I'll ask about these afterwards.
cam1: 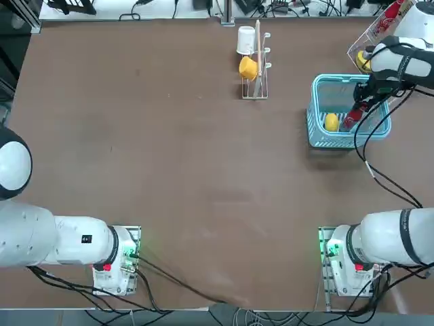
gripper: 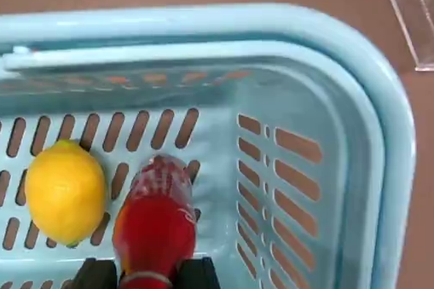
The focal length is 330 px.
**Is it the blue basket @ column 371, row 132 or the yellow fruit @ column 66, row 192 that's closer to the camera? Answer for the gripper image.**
The blue basket.

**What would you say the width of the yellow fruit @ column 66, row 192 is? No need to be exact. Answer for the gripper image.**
About 7 cm.

